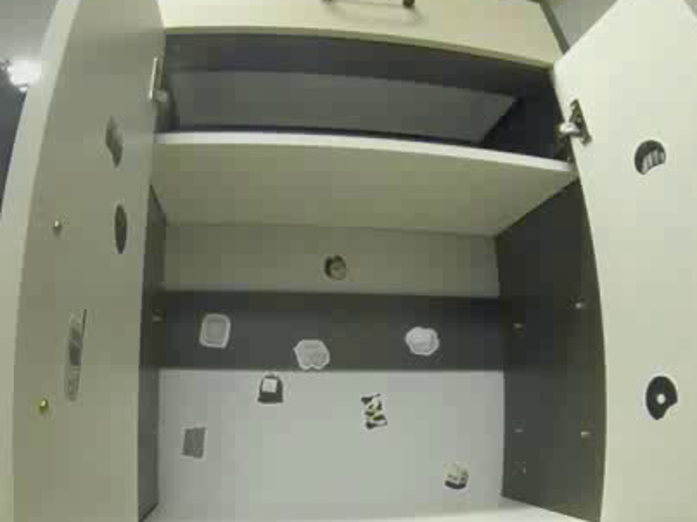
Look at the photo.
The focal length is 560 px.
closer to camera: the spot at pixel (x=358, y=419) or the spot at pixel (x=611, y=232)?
The spot at pixel (x=611, y=232).

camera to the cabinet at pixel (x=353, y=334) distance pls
The cabinet at pixel (x=353, y=334) sits about 71.9 cm away.

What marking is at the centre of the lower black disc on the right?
Dot

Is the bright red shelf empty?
The shelf is whitish, not red.

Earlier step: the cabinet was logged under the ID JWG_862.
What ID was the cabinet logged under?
The cabinet was logged under JWG_862.

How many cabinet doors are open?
Two cabinet doors are open.

